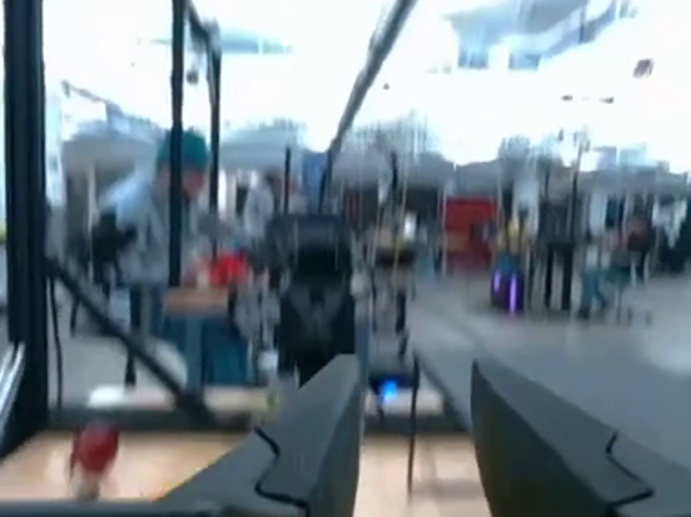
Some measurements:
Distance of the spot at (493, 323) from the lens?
Estimated at 4.95 m.
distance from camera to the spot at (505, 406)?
Close to 0.08 m.
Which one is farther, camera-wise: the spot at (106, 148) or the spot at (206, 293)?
The spot at (106, 148) is further away.
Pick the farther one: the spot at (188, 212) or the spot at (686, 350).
The spot at (686, 350) is deeper.
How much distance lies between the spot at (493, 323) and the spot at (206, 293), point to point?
About 3.34 m, straight-line.
